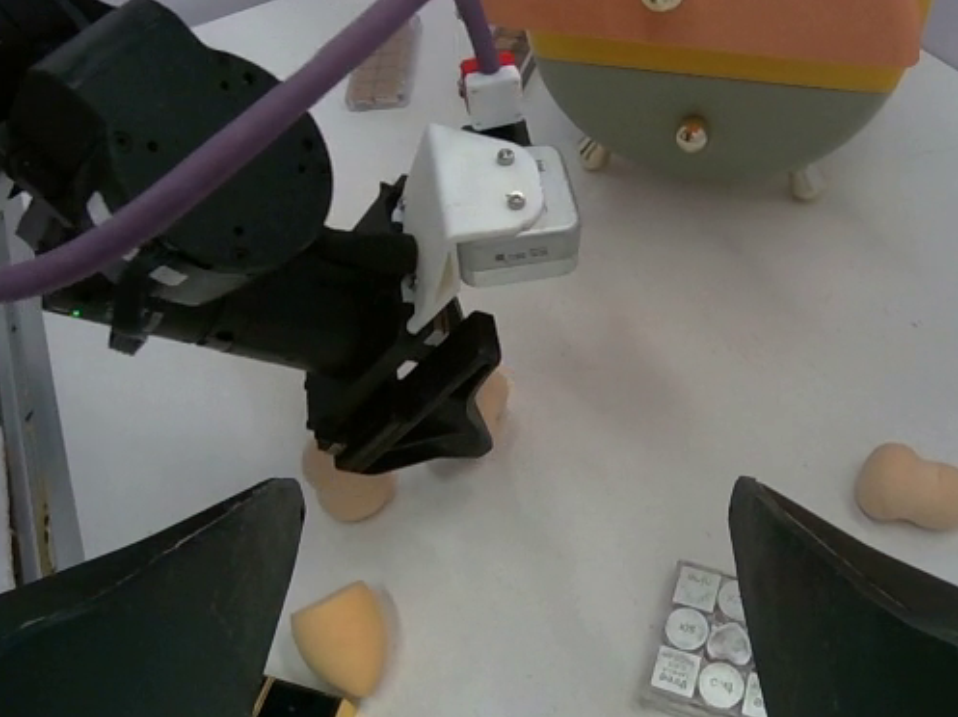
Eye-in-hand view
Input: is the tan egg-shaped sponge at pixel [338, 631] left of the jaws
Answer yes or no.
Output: yes
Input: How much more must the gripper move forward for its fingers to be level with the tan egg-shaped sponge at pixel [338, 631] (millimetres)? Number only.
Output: 57
